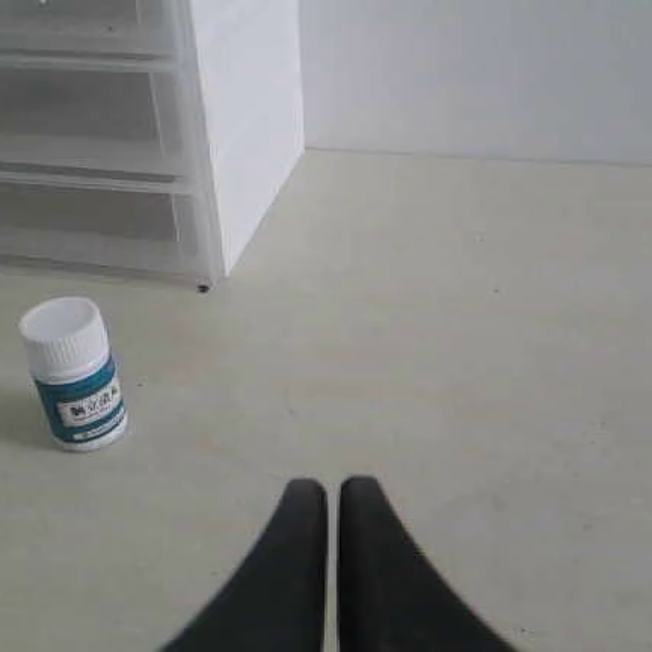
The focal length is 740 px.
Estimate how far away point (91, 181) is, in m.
0.469
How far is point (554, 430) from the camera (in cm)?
37.8
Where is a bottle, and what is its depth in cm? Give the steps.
Location: (74, 376)
Opposite edges: (56, 298), (92, 449)
Size in the image = √((92 − 56)² + (449 − 298)²) = 155 px
True size ≈ 7.7 cm
Distance = focal length × true size / size in the image = 740 × 7.7 / 155 = 36.8 cm
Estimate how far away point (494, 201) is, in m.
0.597
